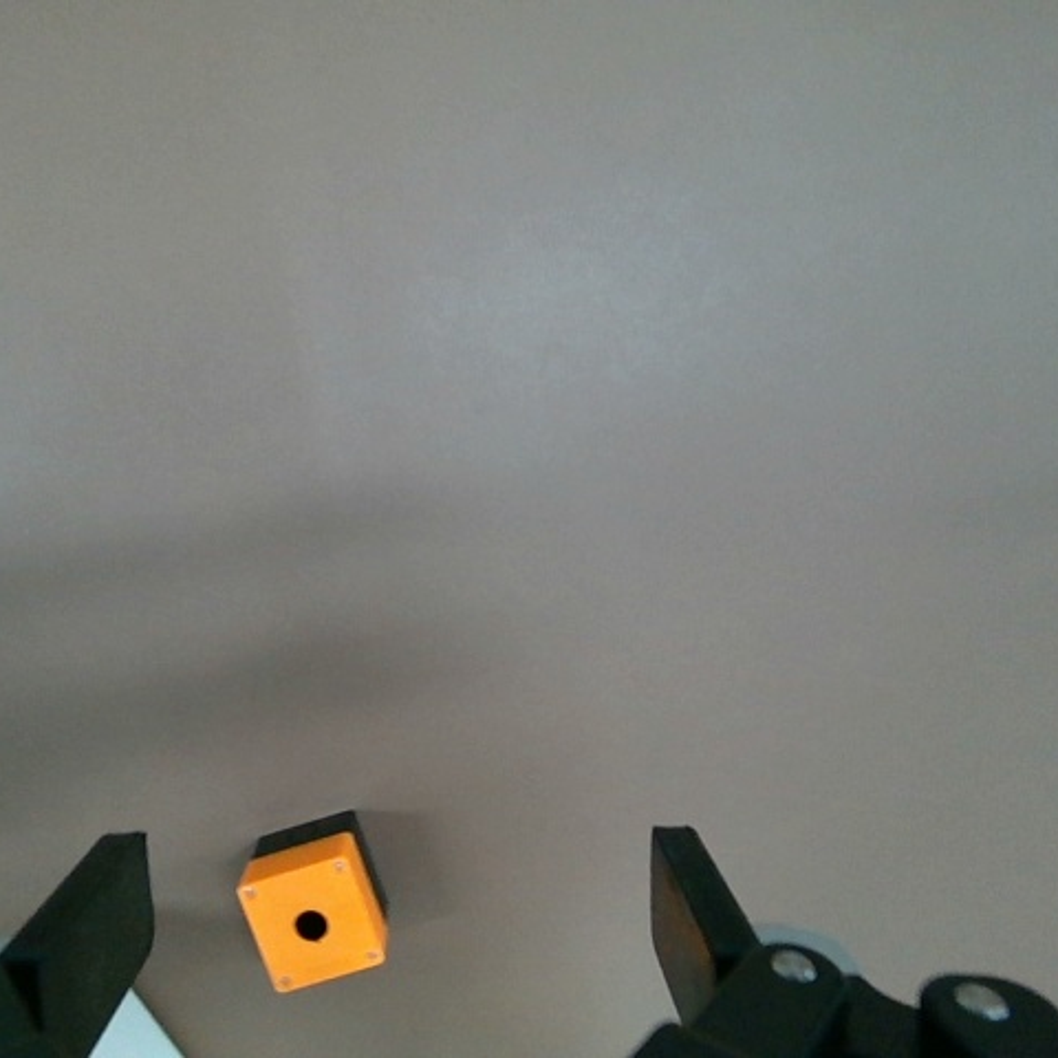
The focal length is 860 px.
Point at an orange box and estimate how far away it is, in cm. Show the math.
Position in the image: (311, 893)
Endpoints: (288, 828), (338, 977)
Apparent span = √((338 − 288)² + (977 − 828)²) = 157 px
Real span ≈ 9.8 cm
Depth = focal length × real span / apparent span = 860 × 9.8 / 157 = 53.7 cm
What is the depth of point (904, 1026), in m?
0.100
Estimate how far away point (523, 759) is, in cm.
58.0
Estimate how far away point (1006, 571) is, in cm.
56.5
